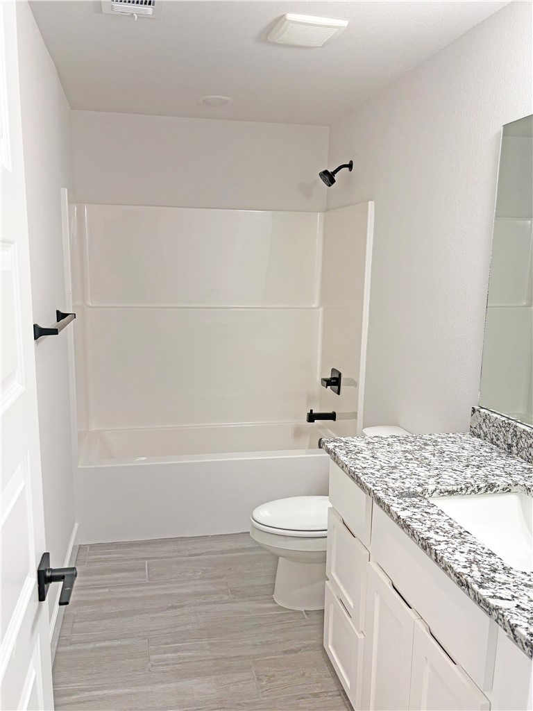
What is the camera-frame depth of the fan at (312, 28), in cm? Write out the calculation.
Edge pixels: (266, 40), (348, 23)
Actual size parallel to the image plane: about 31.8 cm
Size in the image = sqrt((348 - 266)^2 + (40 - 23)^2) = 84 px
Focal length: about 530 px
Distance = focal length * actual size / size in the image = 530 * 31.8 / 84 = 200.6 cm
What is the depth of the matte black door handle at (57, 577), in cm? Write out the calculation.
Edge pixels: (44, 552), (44, 601)
Actual size parallel to the image plane: about 9.0 cm
Size in the image = 601 - 552 = 49 px
Distance = focal length * actual size / size in the image = 530 * 9.0 / 49 = 97.3 cm
